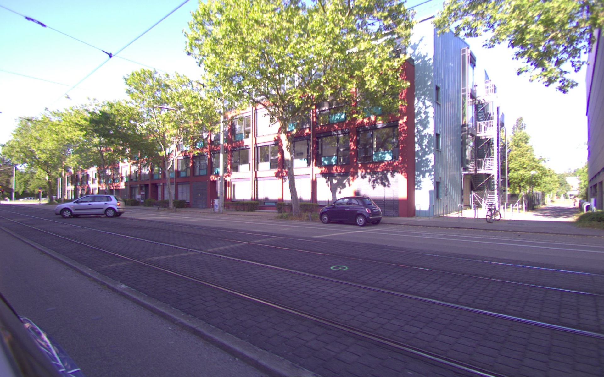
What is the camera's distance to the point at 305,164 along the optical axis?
26.3m

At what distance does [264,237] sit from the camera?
10.1m

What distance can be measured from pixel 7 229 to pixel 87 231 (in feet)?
14.4

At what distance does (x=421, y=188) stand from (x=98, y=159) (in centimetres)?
4428

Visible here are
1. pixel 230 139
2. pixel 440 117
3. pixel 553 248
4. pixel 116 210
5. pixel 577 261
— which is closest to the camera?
pixel 577 261

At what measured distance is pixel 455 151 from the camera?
2431cm

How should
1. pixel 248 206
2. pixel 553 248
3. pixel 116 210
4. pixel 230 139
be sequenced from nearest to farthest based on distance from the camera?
pixel 553 248 → pixel 116 210 → pixel 248 206 → pixel 230 139

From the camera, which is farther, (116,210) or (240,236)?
(116,210)

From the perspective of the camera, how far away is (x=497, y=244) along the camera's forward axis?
9714 mm

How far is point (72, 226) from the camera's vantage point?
14.9m

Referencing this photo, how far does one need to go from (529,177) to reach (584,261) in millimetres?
40130

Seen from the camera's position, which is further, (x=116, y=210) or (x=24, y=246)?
(x=116, y=210)

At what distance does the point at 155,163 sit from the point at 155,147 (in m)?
2.74

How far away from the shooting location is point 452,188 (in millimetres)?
23518

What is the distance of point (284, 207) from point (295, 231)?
11501 millimetres

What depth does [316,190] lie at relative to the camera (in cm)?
2531

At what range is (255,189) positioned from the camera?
99.3 ft

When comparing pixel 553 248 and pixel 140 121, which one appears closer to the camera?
pixel 553 248

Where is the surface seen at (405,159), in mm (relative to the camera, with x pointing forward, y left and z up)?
(20359, -6991, 1785)

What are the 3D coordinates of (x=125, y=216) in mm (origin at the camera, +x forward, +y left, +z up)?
(21639, 11875, -1954)

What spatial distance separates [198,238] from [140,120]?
23902 mm

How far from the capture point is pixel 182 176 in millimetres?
39559

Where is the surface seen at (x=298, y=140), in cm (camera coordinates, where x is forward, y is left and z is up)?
(2650, -7, 388)
